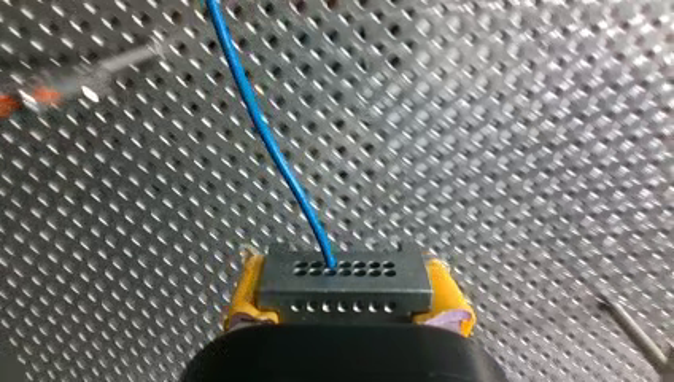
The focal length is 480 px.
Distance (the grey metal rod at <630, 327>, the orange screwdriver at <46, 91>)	0.42 m
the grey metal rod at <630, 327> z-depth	0.38 m
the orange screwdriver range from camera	0.17 m
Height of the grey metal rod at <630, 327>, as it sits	0.07 m
